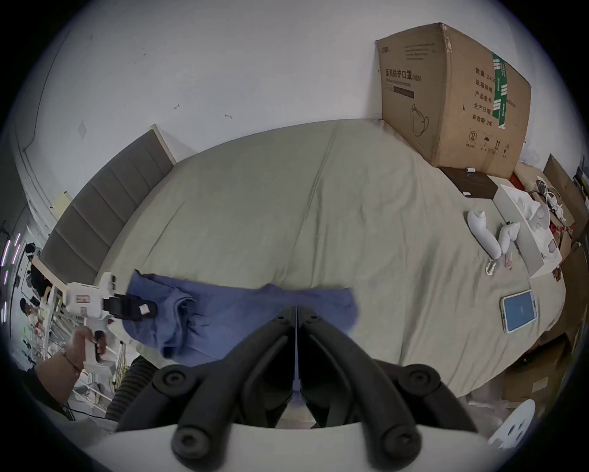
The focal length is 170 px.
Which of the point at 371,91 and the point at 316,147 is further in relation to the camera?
the point at 371,91

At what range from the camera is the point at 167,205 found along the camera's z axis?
61.0 cm

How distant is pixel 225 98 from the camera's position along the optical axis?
2.518ft

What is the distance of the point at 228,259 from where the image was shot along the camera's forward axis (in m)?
0.352

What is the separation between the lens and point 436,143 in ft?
1.263

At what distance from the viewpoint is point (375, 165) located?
46.6cm

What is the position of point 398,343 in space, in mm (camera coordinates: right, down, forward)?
(150, 155, 192)

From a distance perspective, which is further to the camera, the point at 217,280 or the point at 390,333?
the point at 217,280

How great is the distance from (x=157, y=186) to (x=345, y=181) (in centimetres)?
112.0

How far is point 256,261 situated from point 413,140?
726mm

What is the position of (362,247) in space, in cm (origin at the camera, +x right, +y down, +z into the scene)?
(12.6, 2.1, 30.4)

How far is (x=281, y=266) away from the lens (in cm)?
31.6

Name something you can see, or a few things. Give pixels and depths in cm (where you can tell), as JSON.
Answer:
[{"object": "blue short-sleeved shirt", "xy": [229, 307], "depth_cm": 27.3}, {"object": "tablet", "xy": [517, 309]}]

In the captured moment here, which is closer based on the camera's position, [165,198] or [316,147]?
[316,147]

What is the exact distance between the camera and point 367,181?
16.56 inches

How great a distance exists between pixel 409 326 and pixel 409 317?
1.4 cm

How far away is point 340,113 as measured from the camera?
2.709ft

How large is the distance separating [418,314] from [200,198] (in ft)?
2.221
